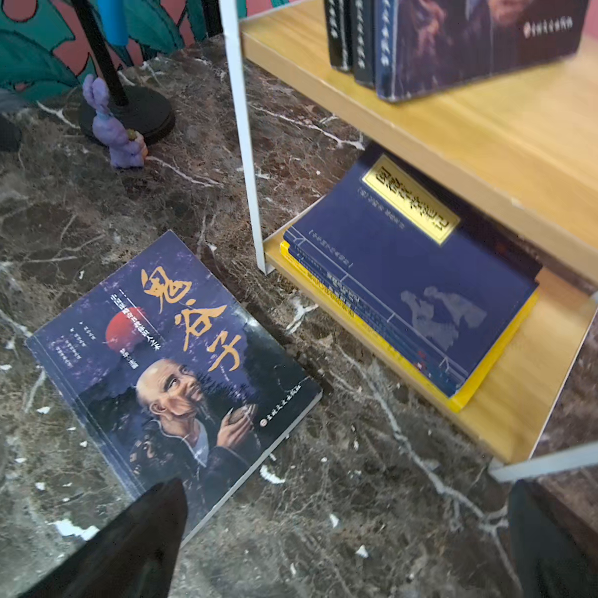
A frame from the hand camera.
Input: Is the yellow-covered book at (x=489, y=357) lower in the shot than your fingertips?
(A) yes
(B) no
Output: B
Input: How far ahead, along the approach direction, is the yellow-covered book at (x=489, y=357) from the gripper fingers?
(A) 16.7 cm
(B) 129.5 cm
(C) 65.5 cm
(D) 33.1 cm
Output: A
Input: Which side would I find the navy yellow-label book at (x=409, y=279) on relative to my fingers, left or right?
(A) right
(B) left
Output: A
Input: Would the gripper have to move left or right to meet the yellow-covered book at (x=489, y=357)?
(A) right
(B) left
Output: A
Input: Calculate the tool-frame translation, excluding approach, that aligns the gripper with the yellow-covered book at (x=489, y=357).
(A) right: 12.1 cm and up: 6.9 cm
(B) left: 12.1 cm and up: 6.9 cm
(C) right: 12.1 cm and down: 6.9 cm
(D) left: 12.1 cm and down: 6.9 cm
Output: C
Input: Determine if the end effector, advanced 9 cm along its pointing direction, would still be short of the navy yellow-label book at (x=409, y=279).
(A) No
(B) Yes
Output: B
